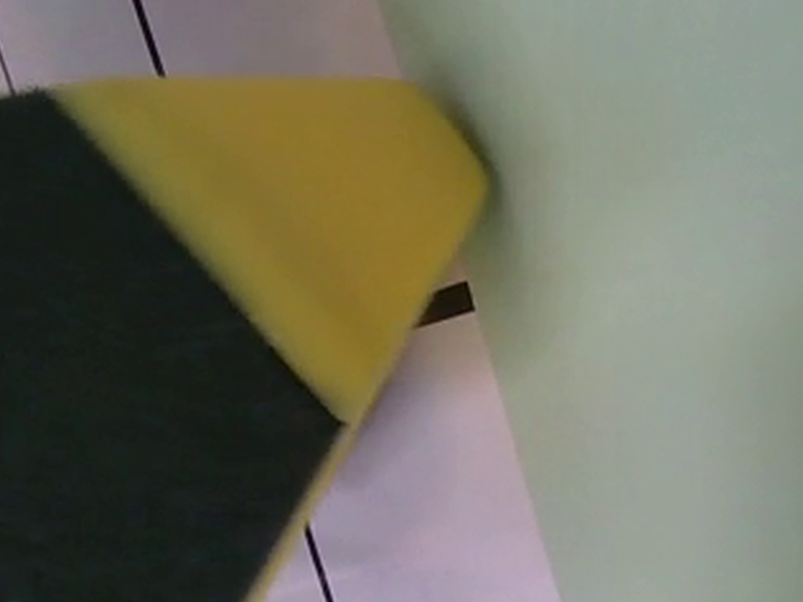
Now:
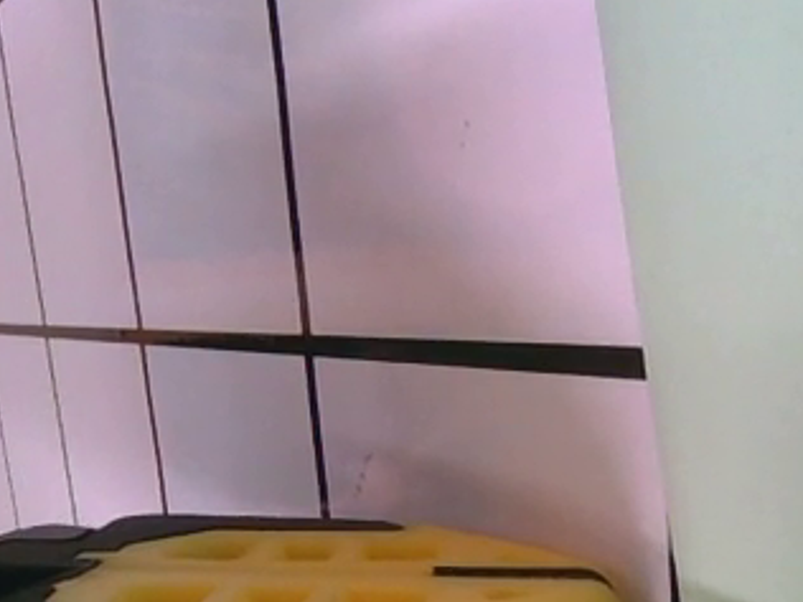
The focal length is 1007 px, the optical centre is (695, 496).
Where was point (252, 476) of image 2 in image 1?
hidden
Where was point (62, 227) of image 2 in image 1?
hidden
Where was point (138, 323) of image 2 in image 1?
hidden
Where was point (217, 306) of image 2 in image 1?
hidden
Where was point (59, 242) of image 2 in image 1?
hidden
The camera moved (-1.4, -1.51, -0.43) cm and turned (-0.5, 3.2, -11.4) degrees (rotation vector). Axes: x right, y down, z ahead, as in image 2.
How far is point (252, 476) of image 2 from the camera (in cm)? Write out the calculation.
Match in image 1: hidden, so can't triangulate
Estimated depth ≈ 21.9 cm
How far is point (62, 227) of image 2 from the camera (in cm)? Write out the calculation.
Match in image 1: hidden, so can't triangulate
Estimated depth ≈ 29.3 cm
